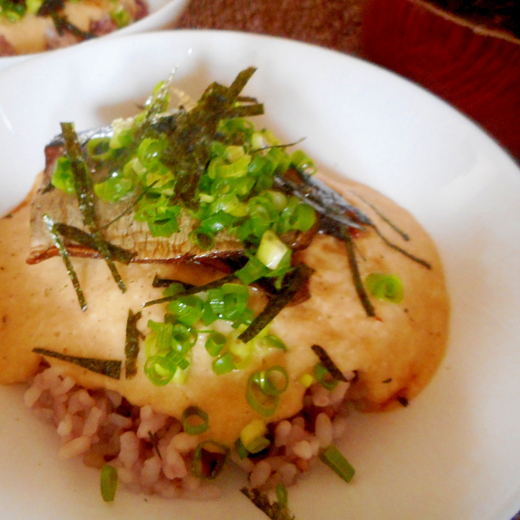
[request] From this vantage point, how far off is the purple multigrain rice located at <168, 444> in mm? A rough figure will do.
[reply] I'd estimate 147 millimetres.
